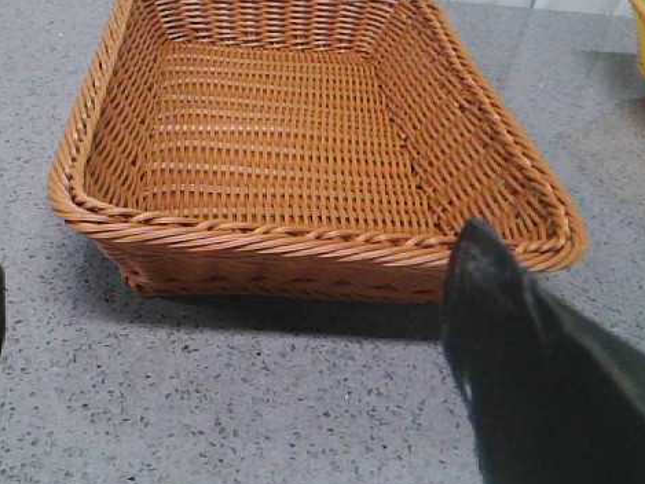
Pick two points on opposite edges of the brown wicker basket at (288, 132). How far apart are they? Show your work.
True size ≈ 24.4 cm
Opposite edges: (66, 126), (527, 139)
Size in pixels = √((527 − 66)² + (139 − 126)²) = 461 px
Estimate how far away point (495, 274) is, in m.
0.090
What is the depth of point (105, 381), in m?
0.288
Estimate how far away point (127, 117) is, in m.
0.405
